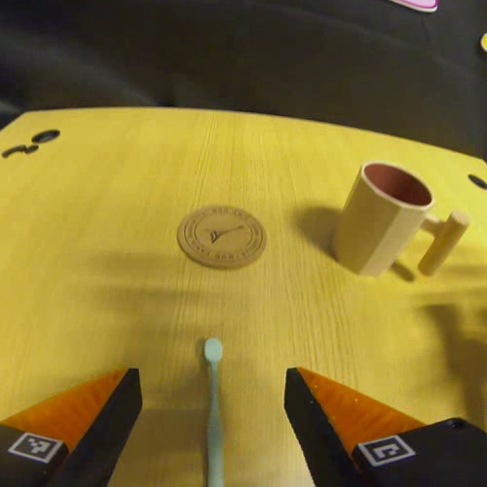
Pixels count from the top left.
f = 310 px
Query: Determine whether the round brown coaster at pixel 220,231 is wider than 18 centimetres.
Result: No
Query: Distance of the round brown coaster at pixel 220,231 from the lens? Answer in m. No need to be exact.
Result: 0.33 metres
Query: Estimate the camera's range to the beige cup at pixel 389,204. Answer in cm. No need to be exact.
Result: 23 centimetres
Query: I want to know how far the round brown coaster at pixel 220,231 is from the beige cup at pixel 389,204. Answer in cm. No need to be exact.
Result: 17 centimetres
